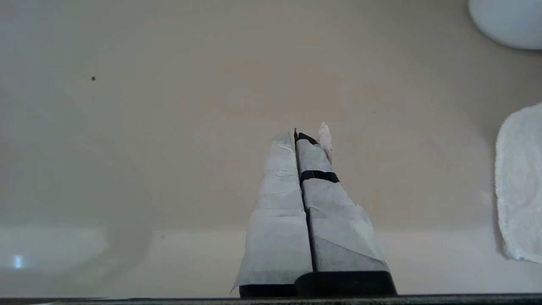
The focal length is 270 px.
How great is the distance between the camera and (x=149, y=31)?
0.277 meters

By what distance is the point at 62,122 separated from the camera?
0.764 ft

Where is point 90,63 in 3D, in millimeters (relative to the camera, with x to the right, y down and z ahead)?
(-174, -86, 259)

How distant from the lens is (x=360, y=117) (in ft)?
0.795

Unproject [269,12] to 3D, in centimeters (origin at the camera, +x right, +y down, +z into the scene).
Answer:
(-0.4, -14.9, 28.7)

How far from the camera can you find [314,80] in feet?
0.841

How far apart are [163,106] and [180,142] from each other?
4.1cm

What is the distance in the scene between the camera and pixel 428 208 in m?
0.211

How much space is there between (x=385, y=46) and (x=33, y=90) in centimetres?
33.7

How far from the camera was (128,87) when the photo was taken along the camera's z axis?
247mm

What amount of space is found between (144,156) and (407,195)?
0.702ft

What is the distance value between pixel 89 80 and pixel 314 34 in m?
0.221

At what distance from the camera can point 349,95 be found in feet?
0.822

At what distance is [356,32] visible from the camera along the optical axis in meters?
0.278

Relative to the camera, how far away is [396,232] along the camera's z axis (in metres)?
0.203

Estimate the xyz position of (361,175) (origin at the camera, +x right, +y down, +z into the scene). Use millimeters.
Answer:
(72, 18, 221)

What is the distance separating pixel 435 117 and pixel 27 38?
40.2 cm

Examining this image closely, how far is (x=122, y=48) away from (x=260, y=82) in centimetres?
14.3
